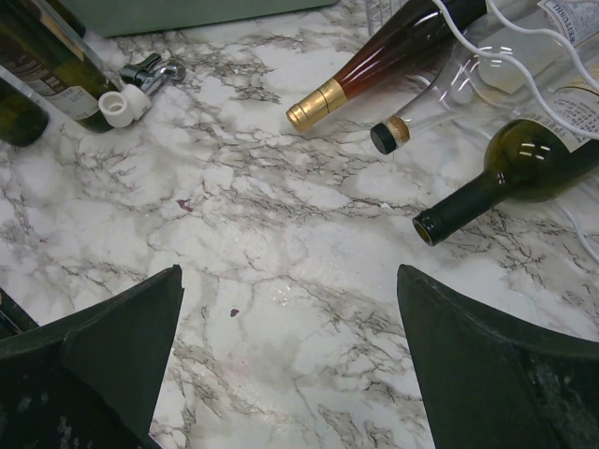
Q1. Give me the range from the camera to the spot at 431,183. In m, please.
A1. 0.370 meters

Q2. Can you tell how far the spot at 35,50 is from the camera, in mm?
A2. 392 millimeters

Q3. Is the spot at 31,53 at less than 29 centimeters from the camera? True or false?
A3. false

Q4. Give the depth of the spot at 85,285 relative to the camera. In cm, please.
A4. 43.0 centimeters

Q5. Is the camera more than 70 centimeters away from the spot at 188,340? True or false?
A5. false

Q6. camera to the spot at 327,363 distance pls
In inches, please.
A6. 13.1 inches

